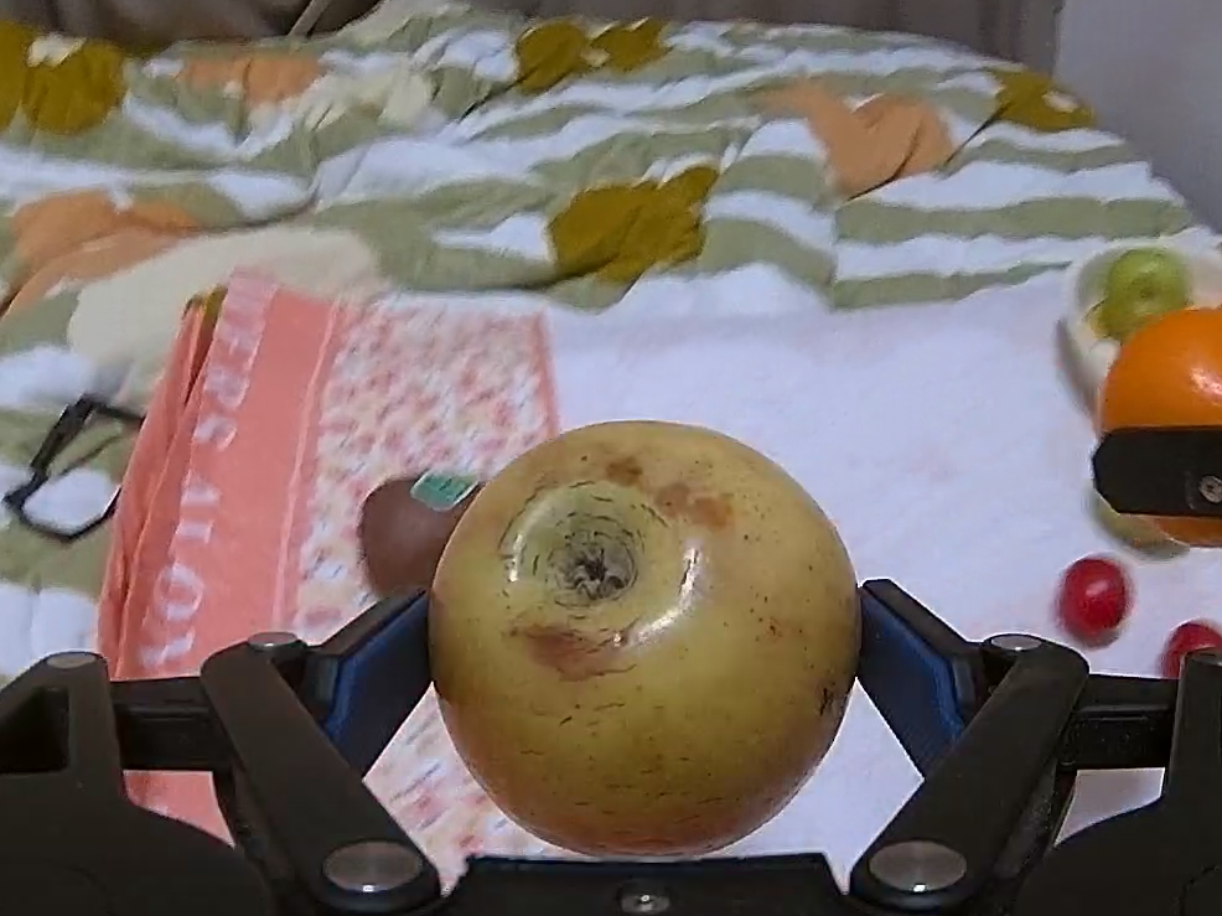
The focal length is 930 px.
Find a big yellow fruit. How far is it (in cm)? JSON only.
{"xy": [641, 598], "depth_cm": 11.8}
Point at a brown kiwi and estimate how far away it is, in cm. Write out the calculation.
Location: (407, 524)
Edges: (373, 588), (432, 472)
Size in the image = sqrt((432 - 373)^2 + (588 - 472)^2) = 130 px
Real size ≈ 4.7 cm
Depth = focal length * real size / size in the image = 930 * 4.7 / 130 = 33.6 cm
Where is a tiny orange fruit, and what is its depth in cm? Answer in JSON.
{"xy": [1191, 368], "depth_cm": 17.9}
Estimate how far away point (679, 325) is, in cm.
48.9
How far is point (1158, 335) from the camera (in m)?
0.189
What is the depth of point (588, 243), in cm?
84.0
